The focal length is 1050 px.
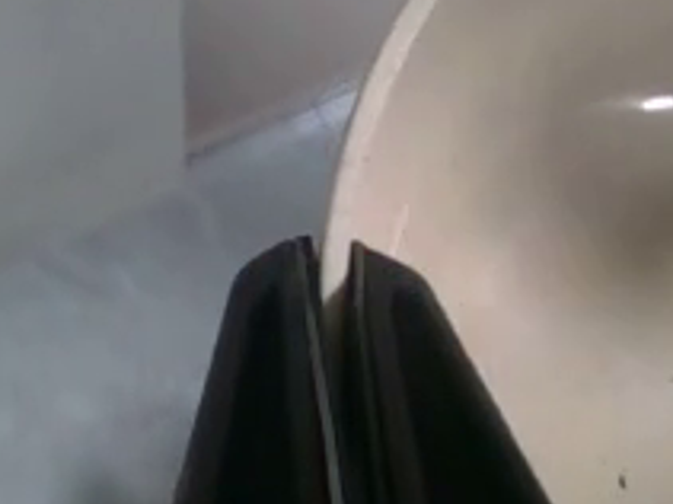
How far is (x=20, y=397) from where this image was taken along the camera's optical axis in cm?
66.5

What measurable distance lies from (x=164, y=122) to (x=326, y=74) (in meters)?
0.148

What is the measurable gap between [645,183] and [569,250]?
18mm

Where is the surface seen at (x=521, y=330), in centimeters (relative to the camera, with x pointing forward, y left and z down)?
(17.2, -3.0, 1.3)

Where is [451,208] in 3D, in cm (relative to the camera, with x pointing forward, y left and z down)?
(16.0, -1.7, -0.6)

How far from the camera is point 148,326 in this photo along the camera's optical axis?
68.9 centimetres

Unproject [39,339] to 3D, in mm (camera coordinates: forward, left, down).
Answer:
(676, 198, 58)

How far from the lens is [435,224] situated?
15.8 cm

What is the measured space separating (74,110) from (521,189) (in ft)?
0.940

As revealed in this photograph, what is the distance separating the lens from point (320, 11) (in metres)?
0.612

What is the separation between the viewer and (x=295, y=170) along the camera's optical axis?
2.397ft

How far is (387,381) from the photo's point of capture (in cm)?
9.1

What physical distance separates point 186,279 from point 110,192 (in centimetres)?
17.2

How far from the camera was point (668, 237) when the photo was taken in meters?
0.181

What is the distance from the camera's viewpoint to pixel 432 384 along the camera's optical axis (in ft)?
0.300

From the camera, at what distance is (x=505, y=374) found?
0.557ft

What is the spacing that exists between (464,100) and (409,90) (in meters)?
0.024

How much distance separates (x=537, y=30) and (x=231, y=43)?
1.505ft

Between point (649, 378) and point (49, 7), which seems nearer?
point (649, 378)
